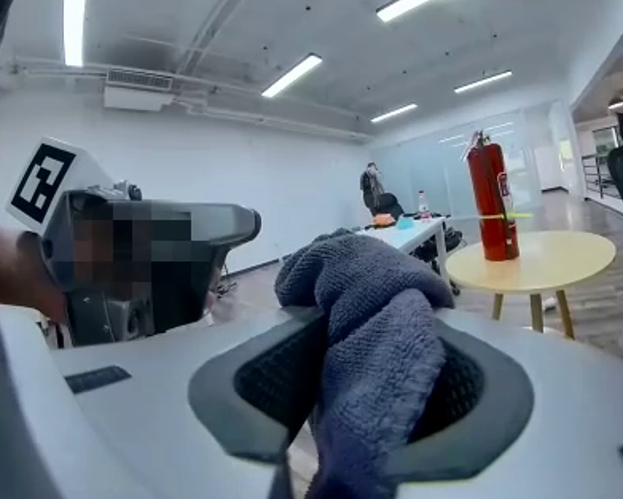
Between the surface at (488,7) and the surface at (529,88), the object deeper in the scene is the surface at (529,88).
The range from the camera to the surface at (365,50) is three hundred thirty centimetres.
Subtracting the depth of the surface at (330,56) from that of the surface at (276,155) gives one hundred thirty-seven centimetres.
The surface at (488,7) lies at a distance from the surface at (330,56) of about two hundred ninety-five centimetres.
The distance from the surface at (297,94) to the surface at (365,50) is one hundred eighty-one centimetres.
